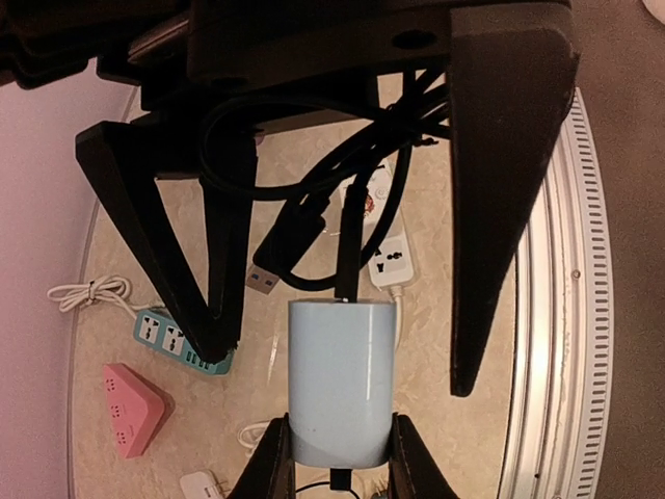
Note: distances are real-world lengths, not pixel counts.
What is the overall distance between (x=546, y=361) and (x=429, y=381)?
13.9 centimetres

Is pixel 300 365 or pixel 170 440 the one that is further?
pixel 170 440

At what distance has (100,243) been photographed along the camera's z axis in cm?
58.3

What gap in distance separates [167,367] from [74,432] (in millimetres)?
291

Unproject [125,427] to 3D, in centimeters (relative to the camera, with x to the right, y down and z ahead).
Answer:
(-30.6, 26.0, 43.6)

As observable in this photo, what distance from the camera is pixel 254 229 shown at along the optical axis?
500 mm

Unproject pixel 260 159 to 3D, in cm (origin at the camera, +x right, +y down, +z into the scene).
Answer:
(-10.9, -13.4, 52.7)

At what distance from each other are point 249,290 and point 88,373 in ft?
1.19

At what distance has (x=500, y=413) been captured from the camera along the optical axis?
1.181 ft

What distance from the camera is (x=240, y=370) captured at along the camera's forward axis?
453 mm

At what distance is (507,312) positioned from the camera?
38.8cm

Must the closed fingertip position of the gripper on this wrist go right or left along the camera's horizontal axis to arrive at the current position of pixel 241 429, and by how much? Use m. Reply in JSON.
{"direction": "left", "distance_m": 0.122}

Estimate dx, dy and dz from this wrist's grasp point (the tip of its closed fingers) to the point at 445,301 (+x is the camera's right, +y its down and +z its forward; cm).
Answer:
(12.8, 0.9, 31.6)

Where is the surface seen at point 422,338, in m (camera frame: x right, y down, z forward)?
(0.102, 0.101, 0.407)

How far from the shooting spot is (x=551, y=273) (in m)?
0.38

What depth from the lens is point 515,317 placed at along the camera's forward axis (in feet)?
1.26

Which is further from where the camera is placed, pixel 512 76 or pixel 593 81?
pixel 593 81

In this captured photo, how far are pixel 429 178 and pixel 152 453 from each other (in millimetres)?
568

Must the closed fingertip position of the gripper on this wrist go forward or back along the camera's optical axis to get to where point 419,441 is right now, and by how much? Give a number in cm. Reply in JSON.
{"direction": "back", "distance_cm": 1.8}

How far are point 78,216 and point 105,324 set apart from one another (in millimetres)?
226

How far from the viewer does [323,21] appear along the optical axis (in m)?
0.05

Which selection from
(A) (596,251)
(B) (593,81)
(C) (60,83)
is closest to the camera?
(A) (596,251)

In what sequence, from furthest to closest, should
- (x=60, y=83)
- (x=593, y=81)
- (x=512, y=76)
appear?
(x=60, y=83), (x=593, y=81), (x=512, y=76)

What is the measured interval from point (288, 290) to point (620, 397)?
44.2 centimetres

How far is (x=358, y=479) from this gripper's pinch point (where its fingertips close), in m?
0.36

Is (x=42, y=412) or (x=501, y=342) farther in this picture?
(x=42, y=412)

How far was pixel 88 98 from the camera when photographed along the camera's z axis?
1.913 ft
